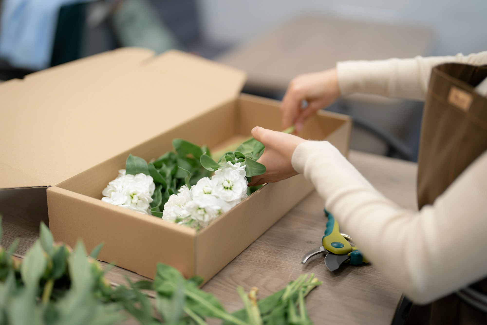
What does the pruning shears measure across? A rough figure will do.

approximately 7 centimetres

